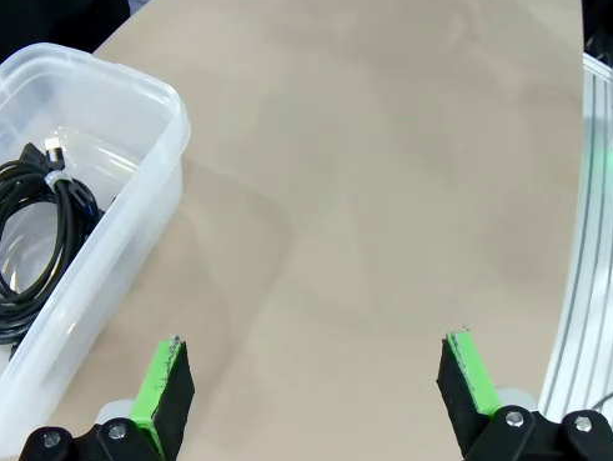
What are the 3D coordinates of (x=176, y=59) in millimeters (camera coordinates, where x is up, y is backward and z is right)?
(200, -491, -153)

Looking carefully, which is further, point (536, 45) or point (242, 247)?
point (536, 45)

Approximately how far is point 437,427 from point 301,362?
12.4 cm

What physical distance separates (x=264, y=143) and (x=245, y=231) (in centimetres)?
10.0

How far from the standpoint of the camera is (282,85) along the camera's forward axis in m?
0.481

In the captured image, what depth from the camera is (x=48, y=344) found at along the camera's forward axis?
0.246m

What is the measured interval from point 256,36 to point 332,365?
389mm

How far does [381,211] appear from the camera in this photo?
418 mm

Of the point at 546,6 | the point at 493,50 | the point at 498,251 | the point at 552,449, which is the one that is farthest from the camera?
the point at 546,6

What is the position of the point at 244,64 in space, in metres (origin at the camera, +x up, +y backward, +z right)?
(0.190, -0.493, -0.072)

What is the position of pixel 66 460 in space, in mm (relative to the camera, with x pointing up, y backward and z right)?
(-51, -81, -53)

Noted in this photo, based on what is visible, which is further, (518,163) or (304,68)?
(304,68)

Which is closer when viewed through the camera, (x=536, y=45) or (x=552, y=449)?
(x=552, y=449)

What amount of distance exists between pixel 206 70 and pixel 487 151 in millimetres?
326

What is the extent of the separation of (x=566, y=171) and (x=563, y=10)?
1.232 feet

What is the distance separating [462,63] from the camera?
1.717 feet

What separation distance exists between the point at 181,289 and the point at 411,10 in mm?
474

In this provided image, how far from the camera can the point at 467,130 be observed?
1.550 ft

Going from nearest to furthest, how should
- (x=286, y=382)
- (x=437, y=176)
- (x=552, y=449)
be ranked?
(x=552, y=449) → (x=286, y=382) → (x=437, y=176)

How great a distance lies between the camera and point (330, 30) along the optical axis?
528mm

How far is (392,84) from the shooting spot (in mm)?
494

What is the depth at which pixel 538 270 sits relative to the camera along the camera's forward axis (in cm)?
40.3

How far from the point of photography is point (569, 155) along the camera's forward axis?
47.3 cm
